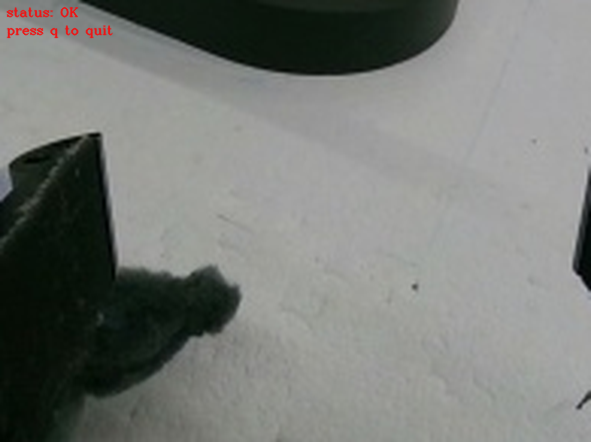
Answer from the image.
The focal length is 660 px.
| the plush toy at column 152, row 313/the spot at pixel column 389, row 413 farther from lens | spot at pixel column 389, row 413 |
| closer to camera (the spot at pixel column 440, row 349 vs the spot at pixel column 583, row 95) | spot at pixel column 440, row 349 |
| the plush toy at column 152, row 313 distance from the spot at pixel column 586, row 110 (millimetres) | 203 |
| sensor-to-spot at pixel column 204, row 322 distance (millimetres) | 151 |
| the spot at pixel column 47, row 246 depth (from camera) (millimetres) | 86 |
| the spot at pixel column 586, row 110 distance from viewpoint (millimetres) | 266 |
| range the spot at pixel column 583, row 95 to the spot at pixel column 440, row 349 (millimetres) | 146 |
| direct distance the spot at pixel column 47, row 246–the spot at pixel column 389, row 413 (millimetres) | 115 |
